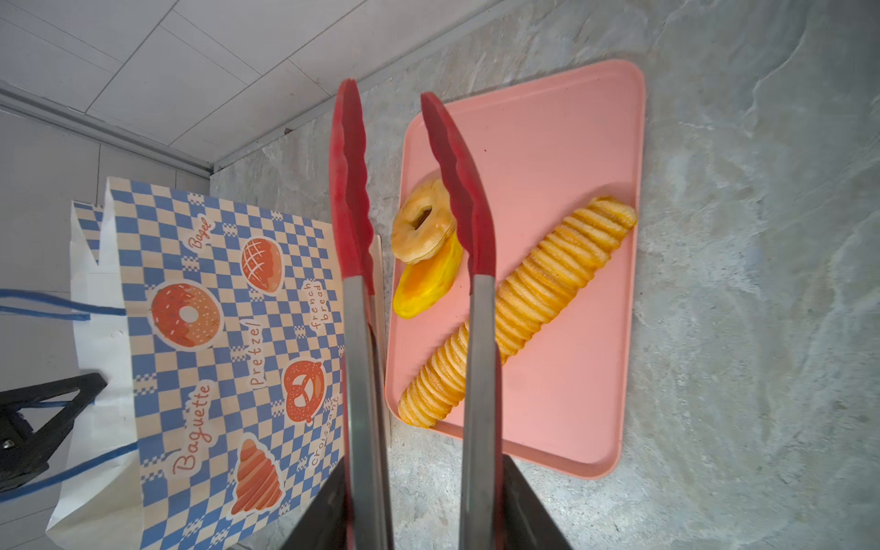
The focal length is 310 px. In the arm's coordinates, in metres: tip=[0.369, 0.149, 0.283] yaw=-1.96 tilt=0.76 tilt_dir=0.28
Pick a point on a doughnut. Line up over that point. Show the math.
Doughnut: pixel (184, 308)
Spot straight below the gripper: (428, 468)
Error right in the image ≈ -0.217 m
Error up in the image ≈ 0.054 m
Image right, in the arm's axes = (cos(yaw), sin(yaw)) = (cos(-1.96), sin(-1.96)) = (-0.379, -0.925)
Image up, in the arm's axes = (-sin(yaw), cos(yaw)) = (0.925, -0.379)
Move = error right × image right + error up × image up = -0.217 × (-0.379, -0.925) + 0.054 × (0.925, -0.379) = (0.132, 0.180) m
Goal = tip + move = (0.369, 0.149) + (0.132, 0.180) = (0.501, 0.329) m
Length of the move = √(0.132² + 0.180²) = 0.223 m
Already lined up (within 0.02 m)? 0.223 ≥ 0.02, so no
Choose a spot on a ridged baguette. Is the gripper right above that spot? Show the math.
Ridged baguette: pixel (560, 264)
Spot straight below the gripper: (428, 468)
Error right in the image ≈ 0.012 m
Error up in the image ≈ 0.098 m
Image right, in the arm's axes = (cos(yaw), sin(yaw)) = (cos(-1.96), sin(-1.96)) = (-0.379, -0.925)
Image up, in the arm's axes = (-sin(yaw), cos(yaw)) = (0.925, -0.379)
Move = error right × image right + error up × image up = 0.012 × (-0.379, -0.925) + 0.098 × (0.925, -0.379) = (0.086, -0.048) m
Goal = tip + move = (0.369, 0.149) + (0.086, -0.048) = (0.455, 0.101) m
Length of the move = √(0.086² + (-0.048)²) = 0.098 m
Lined up (within 0.02 m)? 0.098 ≥ 0.02, so no
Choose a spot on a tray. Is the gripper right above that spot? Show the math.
Tray: pixel (554, 132)
Spot straight below the gripper: (428, 468)
Error right in the image ≈ 0.009 m
Error up in the image ≈ 0.236 m
Image right, in the arm's axes = (cos(yaw), sin(yaw)) = (cos(-1.96), sin(-1.96)) = (-0.379, -0.925)
Image up, in the arm's axes = (-sin(yaw), cos(yaw)) = (0.925, -0.379)
Move = error right × image right + error up × image up = 0.009 × (-0.379, -0.925) + 0.236 × (0.925, -0.379) = (0.215, -0.098) m
Goal = tip + move = (0.369, 0.149) + (0.215, -0.098) = (0.584, 0.051) m
Length of the move = √(0.215² + (-0.098)²) = 0.236 m
Lined up (within 0.02 m)? 0.236 ≥ 0.02, so no
